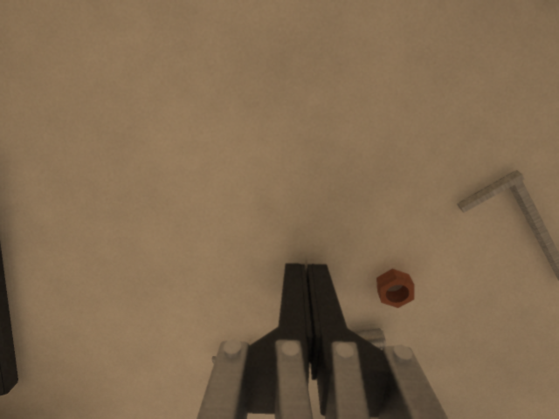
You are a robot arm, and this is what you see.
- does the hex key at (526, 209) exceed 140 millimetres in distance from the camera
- No.
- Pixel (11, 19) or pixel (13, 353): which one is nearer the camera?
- Pixel (11, 19).
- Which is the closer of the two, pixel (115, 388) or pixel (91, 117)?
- Pixel (91, 117).
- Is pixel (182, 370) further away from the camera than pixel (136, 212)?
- Yes.
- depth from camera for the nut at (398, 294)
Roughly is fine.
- Around 121 millimetres.
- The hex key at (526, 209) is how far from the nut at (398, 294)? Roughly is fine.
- Around 54 millimetres.
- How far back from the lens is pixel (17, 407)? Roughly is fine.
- Around 178 millimetres.
